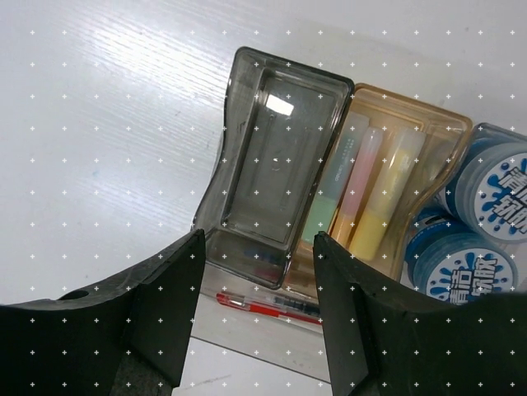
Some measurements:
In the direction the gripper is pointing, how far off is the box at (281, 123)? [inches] About 5.7 in.
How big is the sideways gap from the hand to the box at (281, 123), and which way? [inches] Right: 0.5 in.
